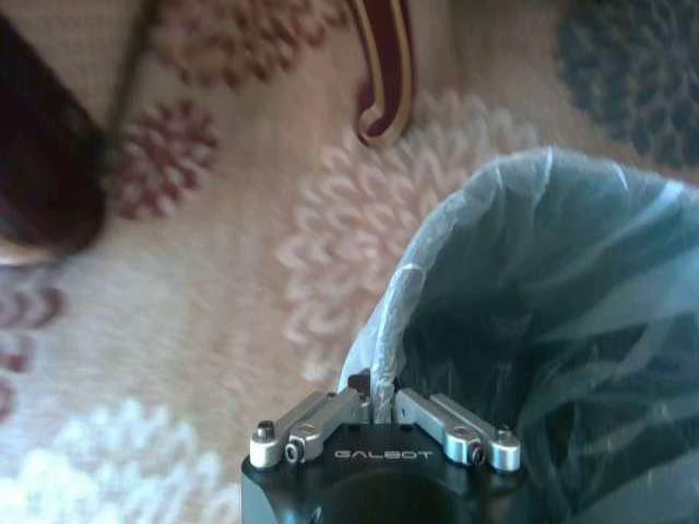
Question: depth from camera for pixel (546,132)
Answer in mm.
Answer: 545 mm

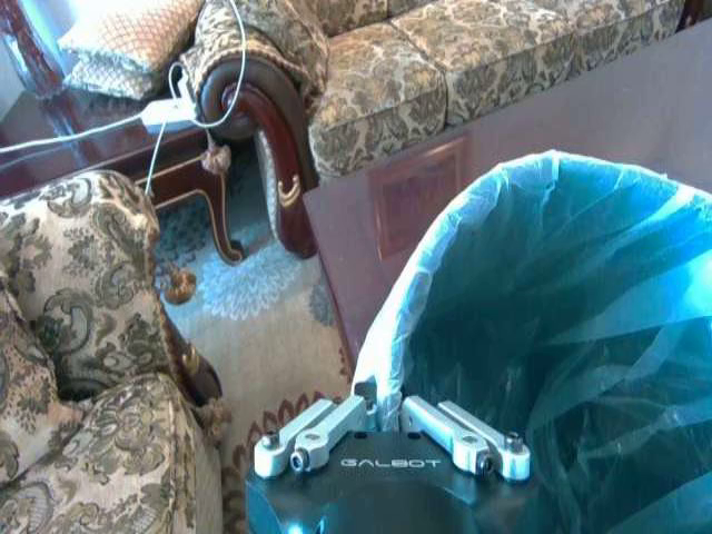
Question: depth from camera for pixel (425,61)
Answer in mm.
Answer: 1376 mm

